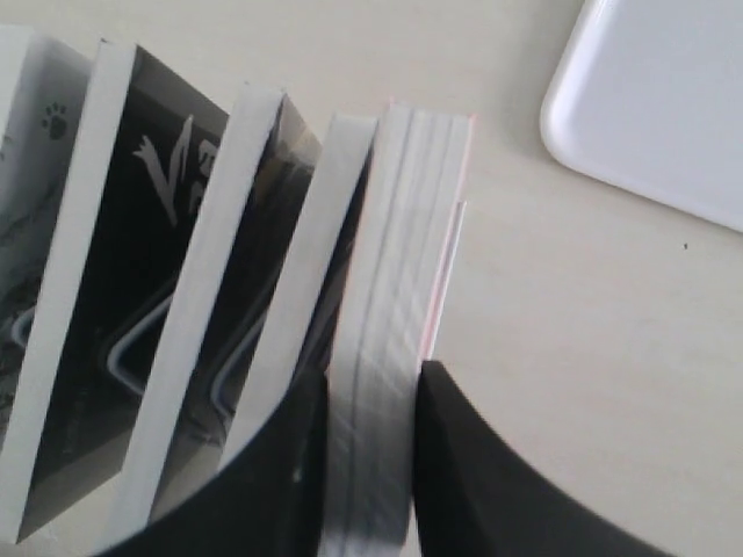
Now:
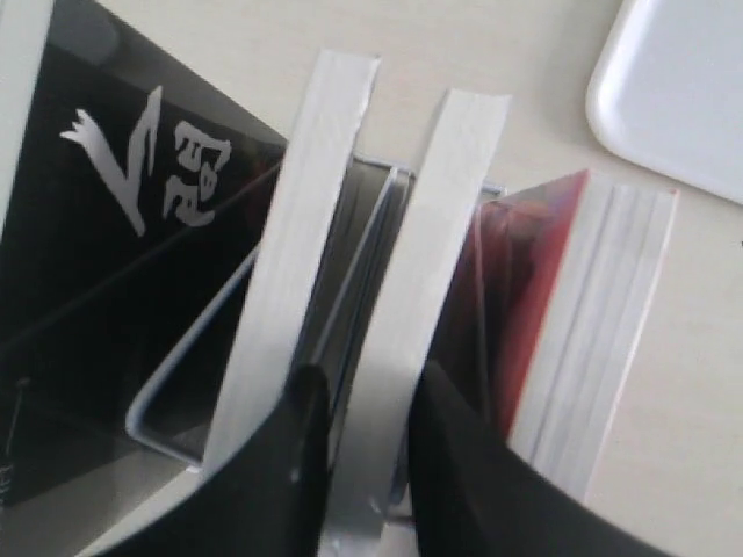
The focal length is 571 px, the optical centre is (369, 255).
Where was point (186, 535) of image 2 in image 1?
on the gripper
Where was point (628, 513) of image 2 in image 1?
[579, 494]
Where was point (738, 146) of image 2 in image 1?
[681, 158]
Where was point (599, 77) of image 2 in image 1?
[551, 97]
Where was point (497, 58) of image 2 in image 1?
[462, 81]
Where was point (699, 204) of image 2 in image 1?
[645, 211]
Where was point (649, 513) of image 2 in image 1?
[599, 495]
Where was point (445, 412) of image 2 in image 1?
on the gripper
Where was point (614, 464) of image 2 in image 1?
[566, 448]
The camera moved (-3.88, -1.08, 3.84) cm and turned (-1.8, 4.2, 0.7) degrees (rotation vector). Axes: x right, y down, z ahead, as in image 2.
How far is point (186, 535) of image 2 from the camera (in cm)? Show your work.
Match in image 1: it moves with the camera, so can't triangulate
Depth: about 6.1 cm
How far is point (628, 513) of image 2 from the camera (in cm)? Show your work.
Match in image 1: (579, 494)
Lens distortion: small
Without the rotation = (579, 494) rotated by (1.8, -4.2, -0.7) degrees = (533, 466)
Parallax in x = 533 - 628 = -95 px
Pixels from centre = 533 - 369 = 164 px
Depth = (focal length * move right - pixels from centre * move ahead) / parallax = (571 * (-3.88) - 164 * 3.84) / (-95) = (-2215.48 - 629.76) / (-95) = -2845.24 / (-95) = 29.9 cm
